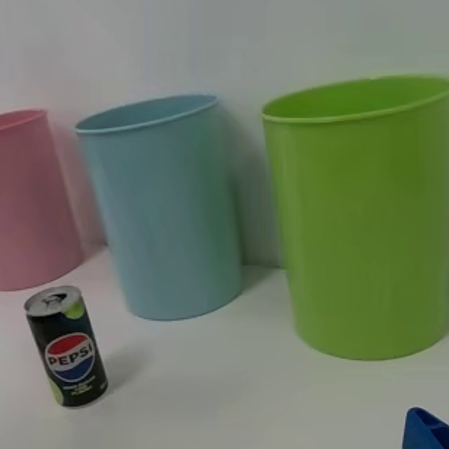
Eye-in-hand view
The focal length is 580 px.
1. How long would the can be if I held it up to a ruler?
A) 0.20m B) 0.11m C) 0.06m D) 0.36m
B
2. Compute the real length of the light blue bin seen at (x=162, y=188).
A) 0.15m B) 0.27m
B
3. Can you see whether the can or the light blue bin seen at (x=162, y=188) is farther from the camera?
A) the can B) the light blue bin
B
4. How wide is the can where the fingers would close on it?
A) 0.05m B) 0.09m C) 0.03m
A
